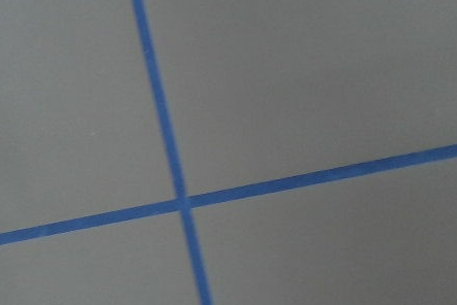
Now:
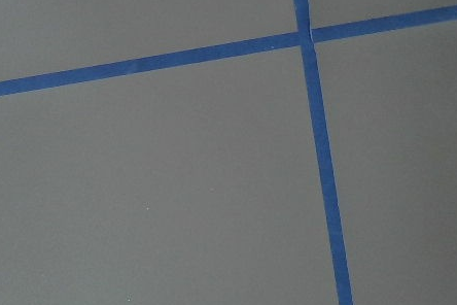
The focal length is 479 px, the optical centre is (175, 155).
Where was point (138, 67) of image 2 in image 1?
[48, 231]
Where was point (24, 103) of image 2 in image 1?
out of view
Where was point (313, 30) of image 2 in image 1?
[188, 197]
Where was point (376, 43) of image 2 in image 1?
[243, 207]
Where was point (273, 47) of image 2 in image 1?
[157, 212]
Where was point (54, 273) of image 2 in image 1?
out of view
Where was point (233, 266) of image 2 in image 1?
out of view
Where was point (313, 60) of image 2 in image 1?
[191, 222]
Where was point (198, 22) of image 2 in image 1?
[94, 192]
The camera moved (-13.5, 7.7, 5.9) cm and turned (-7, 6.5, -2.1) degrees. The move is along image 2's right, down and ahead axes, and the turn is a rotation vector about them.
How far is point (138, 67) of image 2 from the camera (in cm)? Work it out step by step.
Match in image 1: (48, 231)
Lens distortion: small
Corrected for the turn = (48, 231) rotated by (7, -6.5, 2.1) degrees = (-12, 168)
Parallax in x = -12 - 138 = -150 px
Pixels from centre = -12 - 175 = -187 px
Depth = (focal length * move right - pixels from centre * move ahead) / parallax = (479 * (-13.5) - (-187) * 5.9) / (-150) = (-6466.5 - (-1103.3)) / (-150) = -5363.2 / (-150) = 35.8 cm
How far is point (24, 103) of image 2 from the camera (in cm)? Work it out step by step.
Match in image 1: out of view, so can't triangulate
Depth: about 36.4 cm
